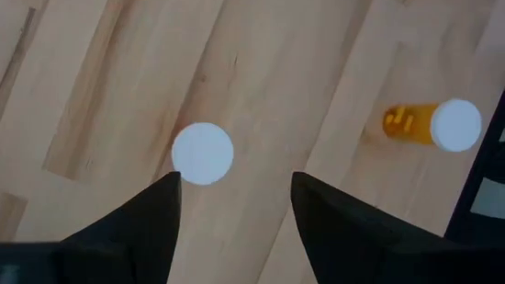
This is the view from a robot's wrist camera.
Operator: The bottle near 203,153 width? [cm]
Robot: Roughly 4.4cm.
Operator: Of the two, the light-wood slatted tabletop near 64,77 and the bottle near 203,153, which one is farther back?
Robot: The light-wood slatted tabletop.
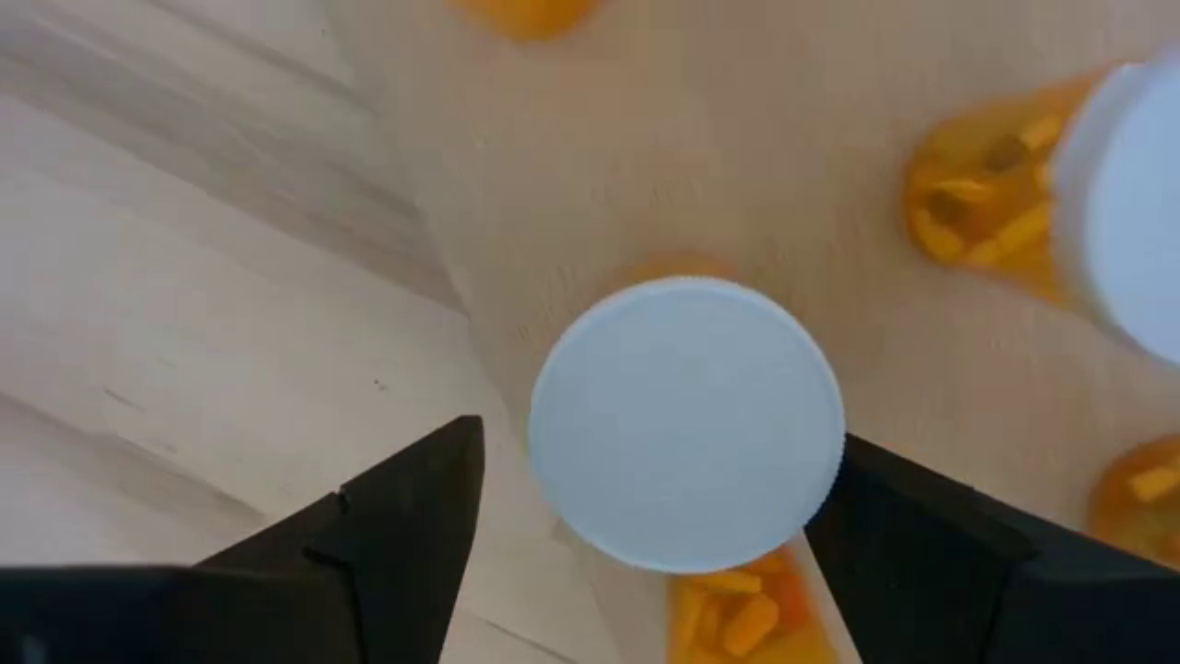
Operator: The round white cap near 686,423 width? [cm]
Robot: Roughly 4.3cm.
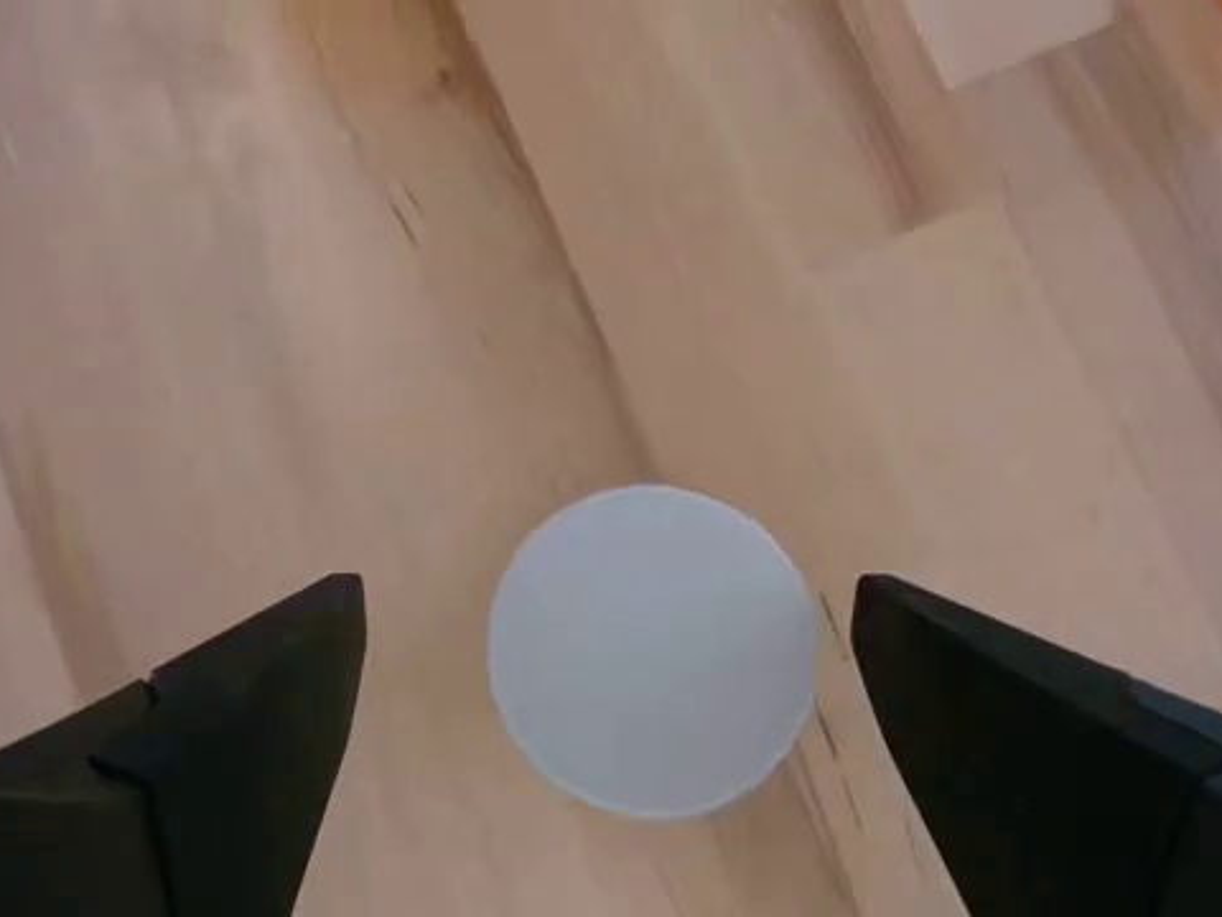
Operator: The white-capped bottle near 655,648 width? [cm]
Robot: Roughly 4.4cm.
